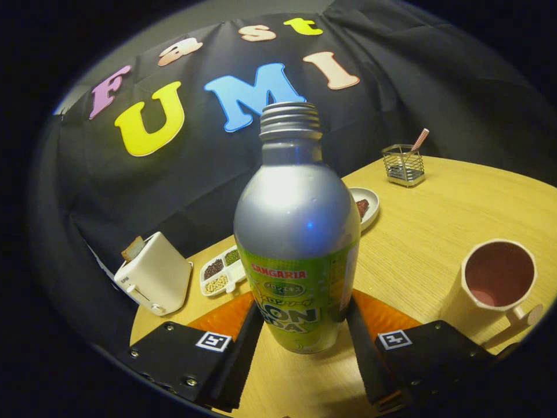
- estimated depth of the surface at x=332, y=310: 3.6 inches
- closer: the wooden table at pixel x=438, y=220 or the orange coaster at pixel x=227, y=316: The orange coaster
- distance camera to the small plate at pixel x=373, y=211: 13.1 inches
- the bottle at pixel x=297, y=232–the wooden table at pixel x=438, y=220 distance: 12.3 inches
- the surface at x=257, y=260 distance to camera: 3.2 inches
